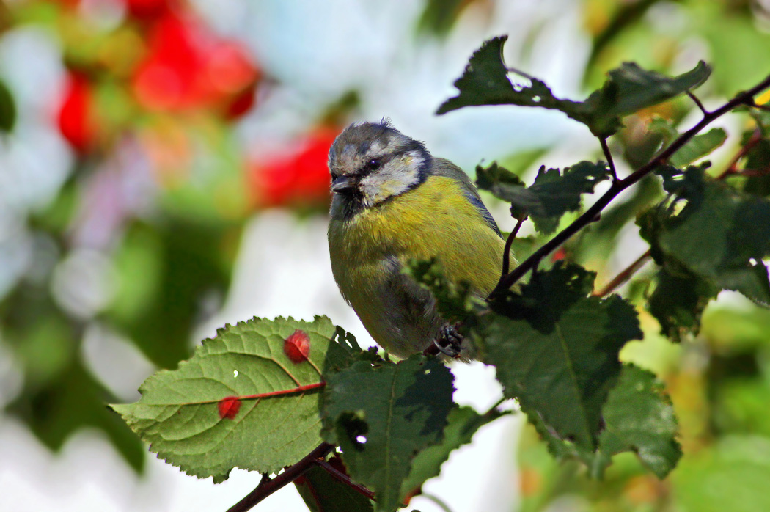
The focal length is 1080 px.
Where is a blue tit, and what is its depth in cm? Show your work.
Position in the image: (402, 230)
Edges: (376, 124), (430, 343)
Size in the image = sqrt((430 - 376)**2 + (343 - 124)**2) = 226 px
True size ~ 6.4 cm
Depth = focal length * true size / size in the image = 1080 * 6.4 / 226 = 30.6 cm
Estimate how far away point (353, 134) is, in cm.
34.8
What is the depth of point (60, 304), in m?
0.398
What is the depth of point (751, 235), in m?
0.179
